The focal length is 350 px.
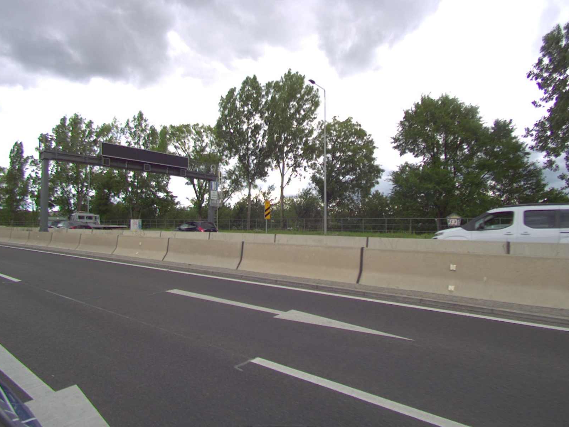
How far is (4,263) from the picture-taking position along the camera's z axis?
13.0 m

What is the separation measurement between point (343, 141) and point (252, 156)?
12.6m

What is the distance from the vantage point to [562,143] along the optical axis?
28.9 metres

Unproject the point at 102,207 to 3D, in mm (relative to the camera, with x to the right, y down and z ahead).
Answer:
(-31133, -1035, 60568)

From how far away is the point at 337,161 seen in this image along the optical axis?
33.3m

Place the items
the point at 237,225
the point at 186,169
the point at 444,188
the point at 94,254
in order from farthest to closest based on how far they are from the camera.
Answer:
the point at 237,225 → the point at 186,169 → the point at 444,188 → the point at 94,254

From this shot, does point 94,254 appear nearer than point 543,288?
No

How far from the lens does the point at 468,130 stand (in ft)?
87.1

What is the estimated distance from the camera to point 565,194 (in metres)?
28.1

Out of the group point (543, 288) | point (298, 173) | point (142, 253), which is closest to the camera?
point (543, 288)

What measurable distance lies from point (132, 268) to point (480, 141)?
85.0 feet

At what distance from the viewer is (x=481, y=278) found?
19.5 feet

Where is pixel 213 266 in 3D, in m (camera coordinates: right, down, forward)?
(-1.99, 1.44, 9.98)

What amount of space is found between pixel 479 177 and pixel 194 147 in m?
36.6

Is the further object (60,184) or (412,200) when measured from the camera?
(60,184)

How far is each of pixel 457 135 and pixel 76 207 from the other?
219 ft

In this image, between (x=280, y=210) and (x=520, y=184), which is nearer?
(x=520, y=184)

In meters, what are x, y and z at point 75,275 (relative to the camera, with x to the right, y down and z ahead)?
(-5.85, 1.68, 9.89)

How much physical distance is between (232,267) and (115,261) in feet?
17.7

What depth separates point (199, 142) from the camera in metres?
44.4

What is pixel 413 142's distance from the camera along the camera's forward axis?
2801 cm

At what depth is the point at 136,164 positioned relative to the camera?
1092 inches

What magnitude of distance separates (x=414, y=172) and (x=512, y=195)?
7.58 metres
